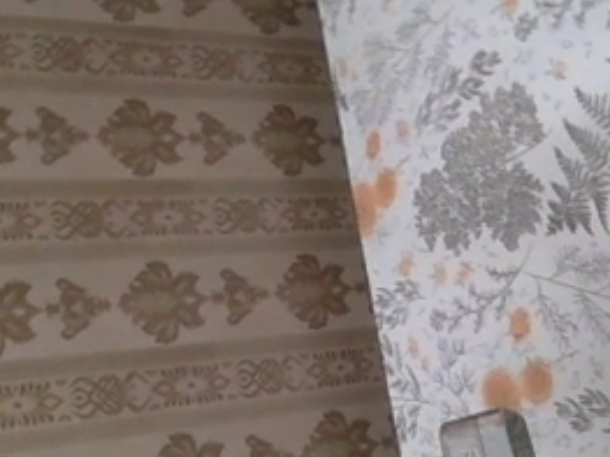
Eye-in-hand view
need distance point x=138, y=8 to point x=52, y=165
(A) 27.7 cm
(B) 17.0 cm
(B) 17.0 cm

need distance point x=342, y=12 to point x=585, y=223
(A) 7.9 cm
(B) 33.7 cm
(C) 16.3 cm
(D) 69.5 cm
(B) 33.7 cm

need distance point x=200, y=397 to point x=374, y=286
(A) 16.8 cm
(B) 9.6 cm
(A) 16.8 cm

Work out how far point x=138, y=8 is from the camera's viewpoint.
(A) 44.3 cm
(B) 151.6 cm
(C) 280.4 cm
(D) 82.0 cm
(D) 82.0 cm

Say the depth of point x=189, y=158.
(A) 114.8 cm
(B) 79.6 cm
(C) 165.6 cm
(B) 79.6 cm

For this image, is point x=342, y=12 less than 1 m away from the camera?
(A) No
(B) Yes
(B) Yes

